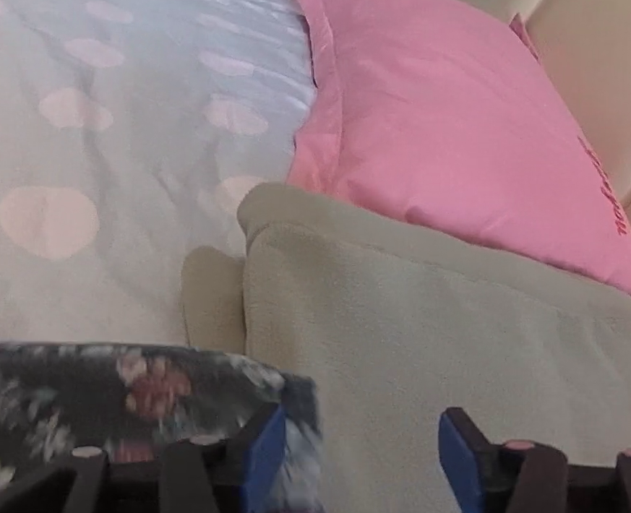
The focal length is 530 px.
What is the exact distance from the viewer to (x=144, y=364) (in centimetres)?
20.3

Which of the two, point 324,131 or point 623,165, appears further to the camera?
point 623,165

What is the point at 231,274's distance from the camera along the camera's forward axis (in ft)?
0.99

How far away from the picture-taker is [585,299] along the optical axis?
15.22 inches

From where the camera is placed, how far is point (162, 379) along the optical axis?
0.647 feet

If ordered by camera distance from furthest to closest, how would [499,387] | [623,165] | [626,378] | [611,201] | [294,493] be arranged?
1. [623,165]
2. [611,201]
3. [626,378]
4. [499,387]
5. [294,493]

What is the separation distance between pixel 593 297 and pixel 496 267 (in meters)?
0.10

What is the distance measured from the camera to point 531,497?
0.07 metres

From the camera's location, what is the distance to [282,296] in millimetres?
267

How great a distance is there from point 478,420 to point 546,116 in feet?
1.46

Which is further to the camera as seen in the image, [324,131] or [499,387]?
[324,131]

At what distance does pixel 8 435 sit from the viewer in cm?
18.0

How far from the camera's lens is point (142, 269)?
0.33 metres

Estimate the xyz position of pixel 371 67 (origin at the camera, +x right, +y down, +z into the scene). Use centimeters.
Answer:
(6.0, -21.3, 58.9)

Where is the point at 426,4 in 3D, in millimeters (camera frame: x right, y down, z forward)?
(153, -369, 726)

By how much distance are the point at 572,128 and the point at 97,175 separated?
0.52 metres

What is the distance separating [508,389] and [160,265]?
0.730ft

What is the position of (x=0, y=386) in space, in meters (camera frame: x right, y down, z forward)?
(-0.129, 0.050, 0.191)

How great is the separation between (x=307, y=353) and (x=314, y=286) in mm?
44

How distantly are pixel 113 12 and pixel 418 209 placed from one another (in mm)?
485

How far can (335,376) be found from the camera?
0.791 ft

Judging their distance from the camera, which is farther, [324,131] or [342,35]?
[342,35]

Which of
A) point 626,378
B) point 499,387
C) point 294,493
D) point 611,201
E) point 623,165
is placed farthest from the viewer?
point 623,165
